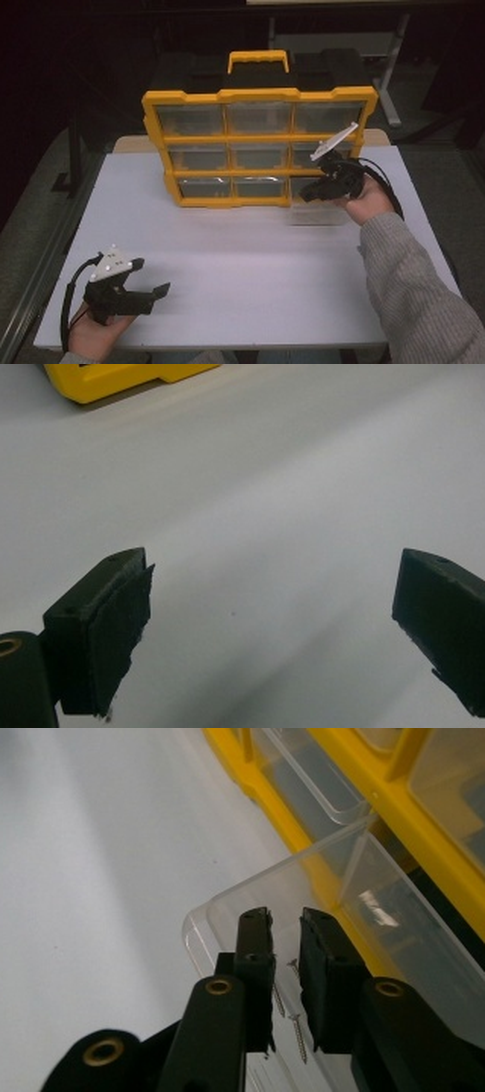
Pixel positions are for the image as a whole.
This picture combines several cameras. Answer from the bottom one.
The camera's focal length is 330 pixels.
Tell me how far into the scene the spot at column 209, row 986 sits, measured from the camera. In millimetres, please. 70 mm
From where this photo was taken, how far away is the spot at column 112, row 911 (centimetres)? 23.8 cm
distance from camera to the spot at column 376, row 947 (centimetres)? 18.1 cm
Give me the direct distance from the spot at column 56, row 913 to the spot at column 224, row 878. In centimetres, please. 12.6 cm
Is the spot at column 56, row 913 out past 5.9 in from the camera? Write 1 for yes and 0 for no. 1
